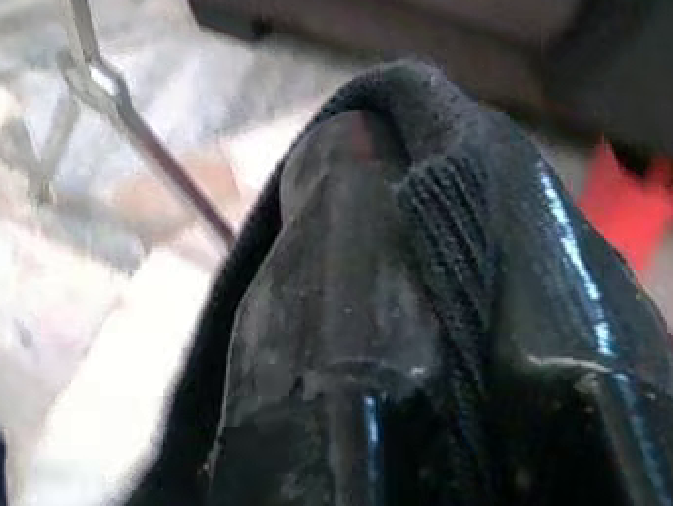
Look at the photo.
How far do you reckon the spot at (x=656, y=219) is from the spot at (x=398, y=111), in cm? 55.9
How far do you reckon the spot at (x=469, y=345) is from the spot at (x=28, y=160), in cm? 114.4
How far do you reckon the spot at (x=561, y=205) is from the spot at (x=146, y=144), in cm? 75.9
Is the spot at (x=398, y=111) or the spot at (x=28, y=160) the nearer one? spot at (x=398, y=111)
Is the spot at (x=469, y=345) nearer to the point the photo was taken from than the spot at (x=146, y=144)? Yep
